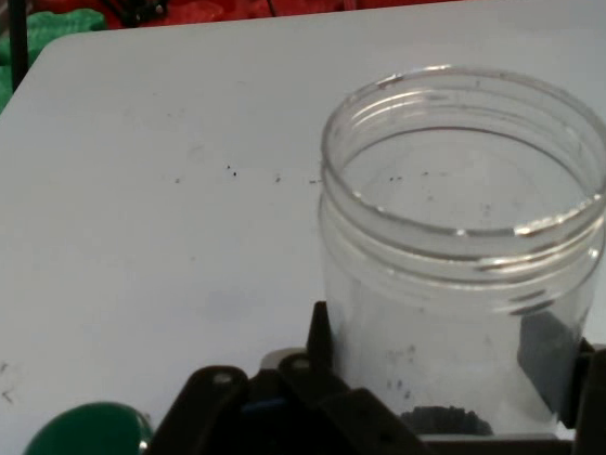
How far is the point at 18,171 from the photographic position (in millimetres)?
479

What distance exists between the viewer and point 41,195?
453mm

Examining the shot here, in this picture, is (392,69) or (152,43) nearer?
(392,69)

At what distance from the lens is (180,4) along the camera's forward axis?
86.6cm

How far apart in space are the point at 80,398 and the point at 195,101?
11.41 inches

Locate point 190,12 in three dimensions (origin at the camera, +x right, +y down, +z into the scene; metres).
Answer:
(-0.141, -0.269, 0.821)

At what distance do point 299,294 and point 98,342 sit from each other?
109mm

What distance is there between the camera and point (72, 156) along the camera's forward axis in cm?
48.8

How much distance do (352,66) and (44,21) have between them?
47.0 cm

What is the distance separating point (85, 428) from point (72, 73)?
48.3 centimetres

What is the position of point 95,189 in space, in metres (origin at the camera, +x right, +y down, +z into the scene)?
(-0.142, -0.027, 0.454)

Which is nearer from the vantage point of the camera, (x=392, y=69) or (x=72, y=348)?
(x=72, y=348)

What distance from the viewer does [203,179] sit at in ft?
1.486

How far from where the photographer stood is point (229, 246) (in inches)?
15.59

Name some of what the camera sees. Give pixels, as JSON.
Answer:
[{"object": "jar", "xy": [465, 252]}]

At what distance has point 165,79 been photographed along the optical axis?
0.575 m

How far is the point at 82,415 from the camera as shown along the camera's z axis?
187 millimetres

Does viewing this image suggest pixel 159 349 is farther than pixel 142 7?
No
